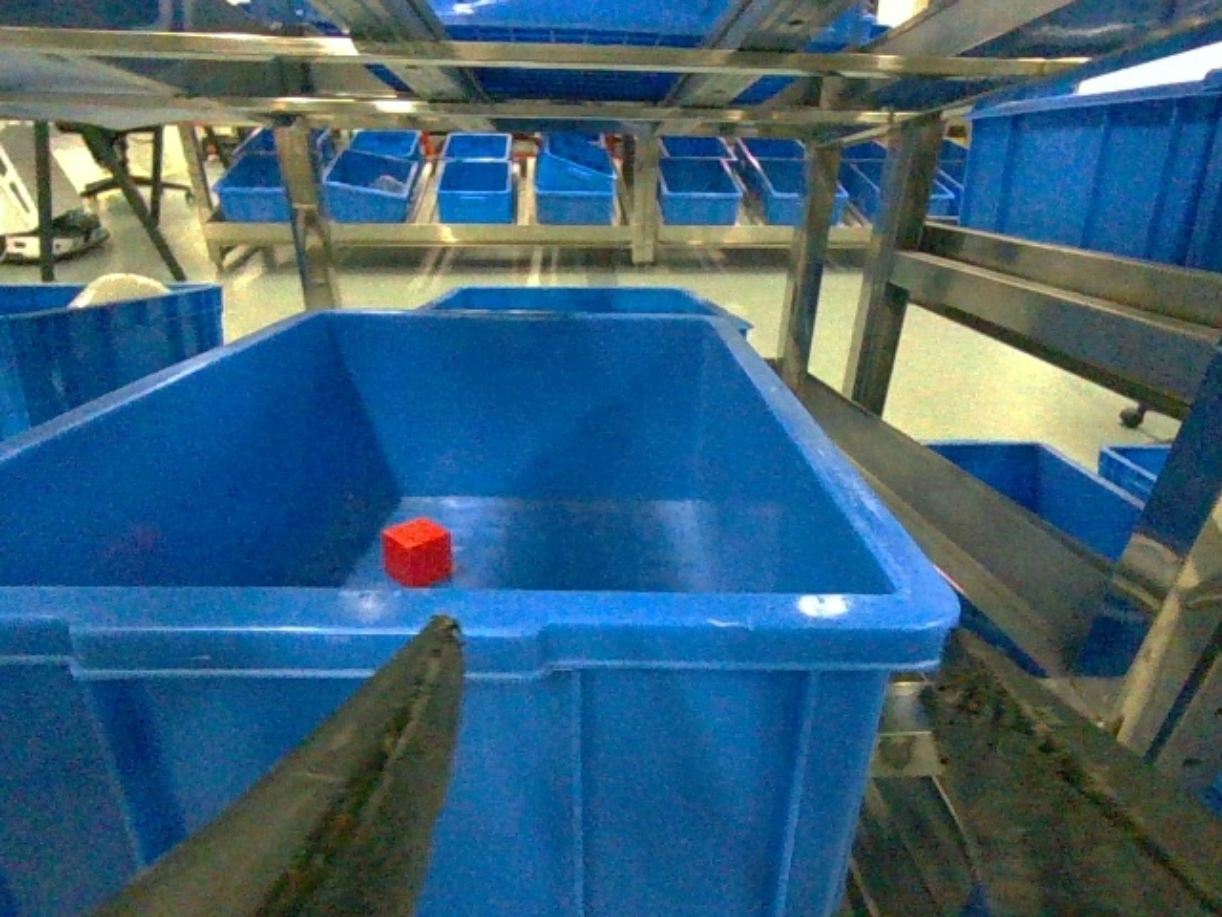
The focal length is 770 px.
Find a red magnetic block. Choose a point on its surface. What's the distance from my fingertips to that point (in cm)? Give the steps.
Where the fingertips would meet: pixel (696, 647), depth ~ 10.1 cm
Red magnetic block: pixel (417, 549), depth ~ 53.3 cm
Ahead = object depth - fingertip depth = 53.3 - 10.1 = 43.2 cm
Right of the fingertips ~ -15.6 cm
Down from the fingertips ~ 2.9 cm
Straight-line distance = sqrt(ahead**2 + right**2 + down**2) = sqrt(43.2**2 + (-15.6)**2 + 2.9**2) = 46.0 cm
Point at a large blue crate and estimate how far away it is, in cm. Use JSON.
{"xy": [631, 702], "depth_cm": 21.8}
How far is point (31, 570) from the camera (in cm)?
31.2
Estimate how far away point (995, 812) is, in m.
0.084
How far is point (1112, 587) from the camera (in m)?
0.438
